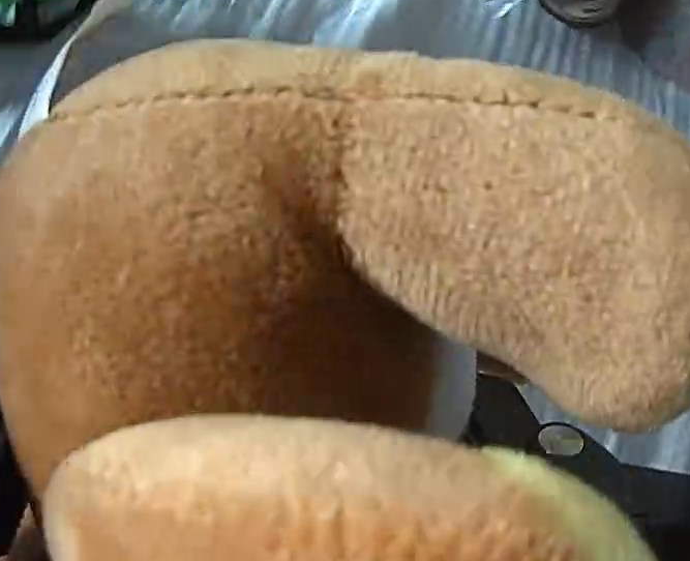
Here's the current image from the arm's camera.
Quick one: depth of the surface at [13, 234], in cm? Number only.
7.3
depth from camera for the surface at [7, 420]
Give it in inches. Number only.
3.2
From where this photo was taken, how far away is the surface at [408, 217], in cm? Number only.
6.4
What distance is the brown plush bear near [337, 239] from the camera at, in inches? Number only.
2.7
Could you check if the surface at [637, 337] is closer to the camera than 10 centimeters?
yes
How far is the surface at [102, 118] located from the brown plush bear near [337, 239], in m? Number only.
0.032
